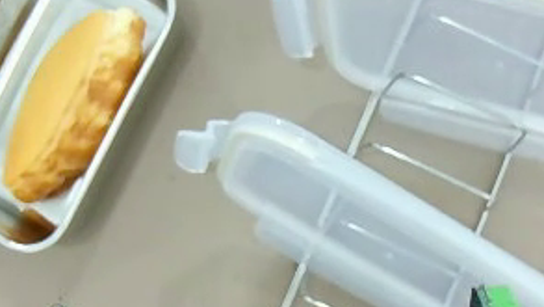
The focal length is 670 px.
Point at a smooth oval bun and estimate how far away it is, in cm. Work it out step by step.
Location: (82, 79)
Endpoints: (22, 199), (117, 9)
Size in the image = sqrt((117 - 22)^2 + (199 - 9)^2) = 212 px
Real size: about 13.7 cm
Depth = focal length * real size / size in the image = 670 * 13.7 / 212 = 43.3 cm
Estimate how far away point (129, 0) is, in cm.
45.6
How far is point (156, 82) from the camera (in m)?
0.446
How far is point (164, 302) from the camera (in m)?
0.423
